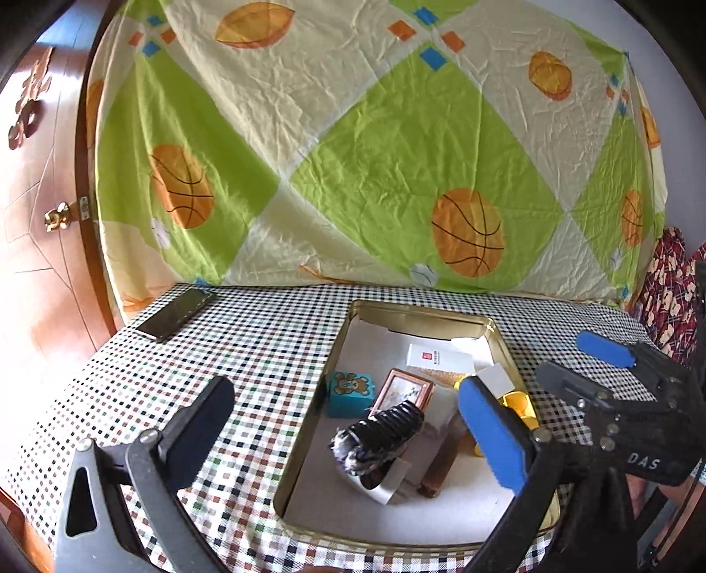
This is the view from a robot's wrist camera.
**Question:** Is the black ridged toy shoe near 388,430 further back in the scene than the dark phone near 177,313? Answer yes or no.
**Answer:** No.

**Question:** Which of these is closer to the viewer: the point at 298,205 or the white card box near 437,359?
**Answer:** The white card box near 437,359.

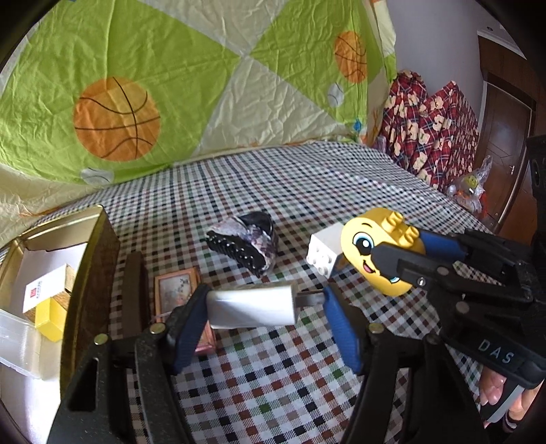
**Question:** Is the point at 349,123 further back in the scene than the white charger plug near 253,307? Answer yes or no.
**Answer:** Yes.

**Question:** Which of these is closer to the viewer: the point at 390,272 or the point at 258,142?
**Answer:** The point at 390,272.

